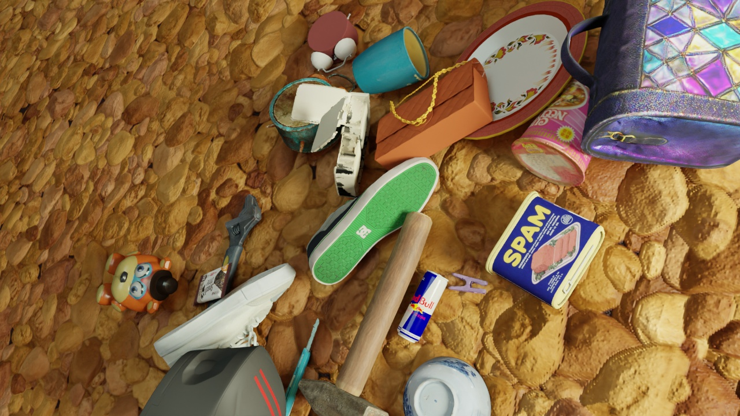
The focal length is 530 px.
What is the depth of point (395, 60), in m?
0.814
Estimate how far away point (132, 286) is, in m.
0.904
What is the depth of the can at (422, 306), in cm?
70.5
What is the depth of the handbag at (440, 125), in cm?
76.1
